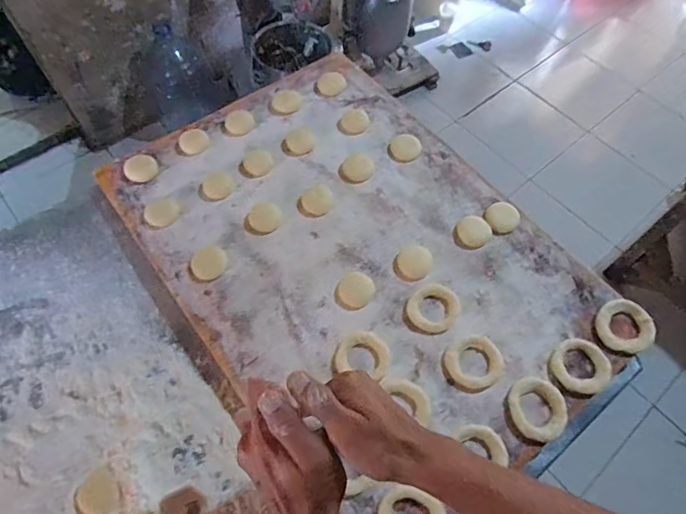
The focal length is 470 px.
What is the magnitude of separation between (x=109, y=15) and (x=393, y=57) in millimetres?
1101

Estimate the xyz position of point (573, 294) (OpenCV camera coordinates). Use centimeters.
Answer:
(27.8, 4.5, 56.1)

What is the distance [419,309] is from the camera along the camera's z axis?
1.794 feet

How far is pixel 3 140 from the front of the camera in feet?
6.162

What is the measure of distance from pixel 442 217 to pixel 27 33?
1686 mm

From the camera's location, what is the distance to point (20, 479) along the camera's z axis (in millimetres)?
466

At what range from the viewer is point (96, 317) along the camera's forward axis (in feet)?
1.853

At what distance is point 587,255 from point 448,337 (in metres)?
1.411

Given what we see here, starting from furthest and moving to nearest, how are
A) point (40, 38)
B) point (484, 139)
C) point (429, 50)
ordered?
point (429, 50) > point (484, 139) > point (40, 38)

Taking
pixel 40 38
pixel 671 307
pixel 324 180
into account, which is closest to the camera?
pixel 324 180

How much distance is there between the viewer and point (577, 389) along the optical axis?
19.64 inches

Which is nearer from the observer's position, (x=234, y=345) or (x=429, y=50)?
(x=234, y=345)

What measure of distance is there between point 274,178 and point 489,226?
0.293 meters

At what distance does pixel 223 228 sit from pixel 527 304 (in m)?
0.389

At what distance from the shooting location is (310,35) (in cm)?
176.1

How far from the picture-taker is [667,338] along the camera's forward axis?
144.5 cm

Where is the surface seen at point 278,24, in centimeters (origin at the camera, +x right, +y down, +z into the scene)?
(-24.1, -86.8, 174.3)

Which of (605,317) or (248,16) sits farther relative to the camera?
(248,16)

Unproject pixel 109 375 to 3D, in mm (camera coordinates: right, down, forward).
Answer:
(-262, 133, 523)

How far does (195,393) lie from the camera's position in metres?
0.521

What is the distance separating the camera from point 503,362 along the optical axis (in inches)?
20.26

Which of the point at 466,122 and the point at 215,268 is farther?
the point at 466,122

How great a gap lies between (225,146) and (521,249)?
42.9 centimetres
